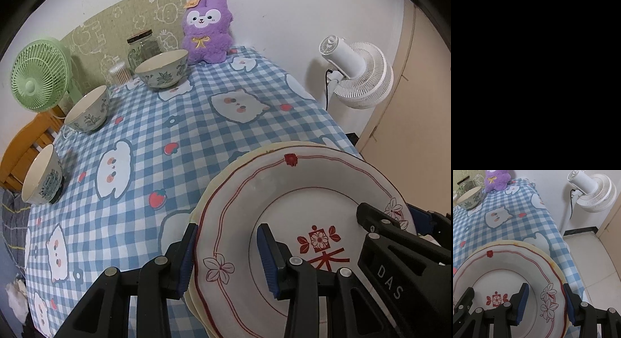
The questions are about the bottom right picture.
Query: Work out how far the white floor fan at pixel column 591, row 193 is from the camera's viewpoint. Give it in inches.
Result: 15.4 inches
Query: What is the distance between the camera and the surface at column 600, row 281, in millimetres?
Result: 840 millimetres
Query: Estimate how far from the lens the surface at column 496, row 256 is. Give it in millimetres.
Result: 139 millimetres
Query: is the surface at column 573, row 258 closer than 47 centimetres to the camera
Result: nope
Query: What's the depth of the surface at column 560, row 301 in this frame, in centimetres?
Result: 8.9 centimetres
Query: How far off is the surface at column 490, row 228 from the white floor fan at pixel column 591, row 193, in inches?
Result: 20.3 inches
